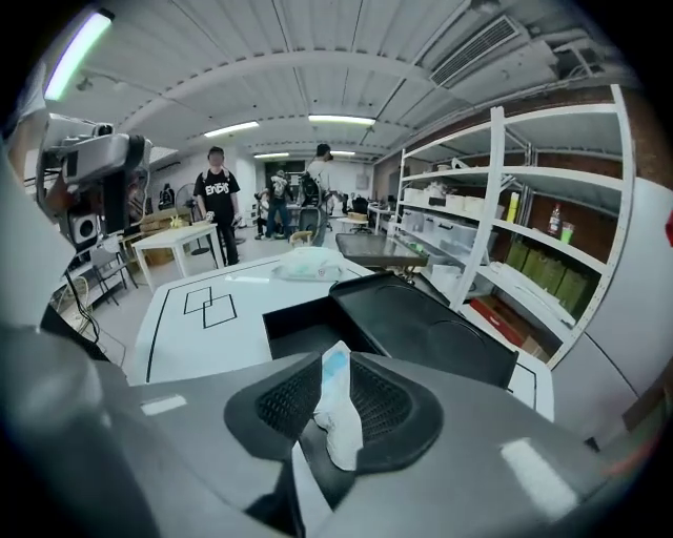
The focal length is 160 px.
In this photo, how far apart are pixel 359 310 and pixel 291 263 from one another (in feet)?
0.830

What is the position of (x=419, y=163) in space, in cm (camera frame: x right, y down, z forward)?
(182.5, -241.1, 284.2)

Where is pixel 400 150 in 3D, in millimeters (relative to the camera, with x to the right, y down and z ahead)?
(1863, -3553, 3749)

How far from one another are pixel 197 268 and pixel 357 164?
19.522ft

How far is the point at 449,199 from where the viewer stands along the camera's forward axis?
4.897 ft

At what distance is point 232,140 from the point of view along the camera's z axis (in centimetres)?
351.0

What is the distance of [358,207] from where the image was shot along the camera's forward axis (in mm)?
4842

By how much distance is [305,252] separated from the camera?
1.387ft

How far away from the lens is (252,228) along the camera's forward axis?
4.683m

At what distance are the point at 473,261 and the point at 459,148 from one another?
161.2cm

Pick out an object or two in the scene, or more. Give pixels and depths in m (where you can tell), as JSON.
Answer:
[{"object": "crumpled white packet", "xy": [341, 422]}, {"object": "black box", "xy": [300, 331], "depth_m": 0.254}]

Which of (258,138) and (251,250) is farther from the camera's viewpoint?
(258,138)

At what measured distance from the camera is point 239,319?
0.276 meters

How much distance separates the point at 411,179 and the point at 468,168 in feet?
4.114

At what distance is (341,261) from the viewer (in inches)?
16.68

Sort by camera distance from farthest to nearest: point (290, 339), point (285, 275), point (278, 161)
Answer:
point (278, 161) > point (285, 275) > point (290, 339)

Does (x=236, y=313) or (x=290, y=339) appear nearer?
(x=290, y=339)

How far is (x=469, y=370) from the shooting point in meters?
0.124
